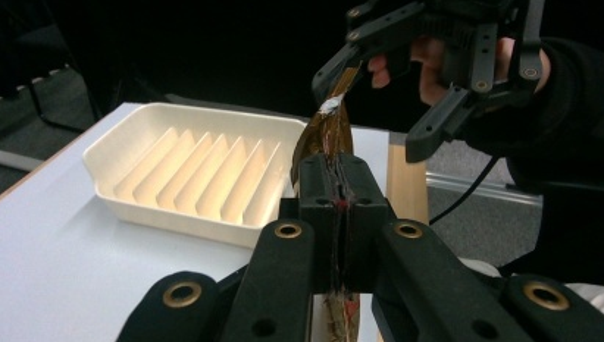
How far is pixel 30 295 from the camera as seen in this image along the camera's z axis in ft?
1.037

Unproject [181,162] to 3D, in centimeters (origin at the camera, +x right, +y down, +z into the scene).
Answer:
(-15.1, -1.1, 39.5)

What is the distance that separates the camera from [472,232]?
1.182 meters

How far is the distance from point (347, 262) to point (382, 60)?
17.4 centimetres

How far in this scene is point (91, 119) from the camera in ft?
5.712

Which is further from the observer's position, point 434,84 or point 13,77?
point 13,77

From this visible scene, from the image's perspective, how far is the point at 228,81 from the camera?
3.704 feet

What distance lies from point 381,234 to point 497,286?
0.96 inches

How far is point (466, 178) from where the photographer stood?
4.537 feet

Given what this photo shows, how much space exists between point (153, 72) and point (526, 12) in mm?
1333

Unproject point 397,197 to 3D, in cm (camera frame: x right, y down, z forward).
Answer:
(13.3, 3.7, 44.4)

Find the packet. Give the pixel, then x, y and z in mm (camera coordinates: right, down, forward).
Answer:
[326, 134], at (9, -13, 112)

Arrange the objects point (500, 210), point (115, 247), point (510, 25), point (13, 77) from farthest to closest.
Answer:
point (13, 77) > point (500, 210) > point (115, 247) > point (510, 25)

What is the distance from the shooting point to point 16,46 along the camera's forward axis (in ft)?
4.723

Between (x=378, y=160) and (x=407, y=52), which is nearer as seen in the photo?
(x=407, y=52)

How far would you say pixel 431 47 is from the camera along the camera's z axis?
0.227 meters

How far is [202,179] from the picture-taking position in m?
0.366

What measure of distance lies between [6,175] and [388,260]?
1903mm
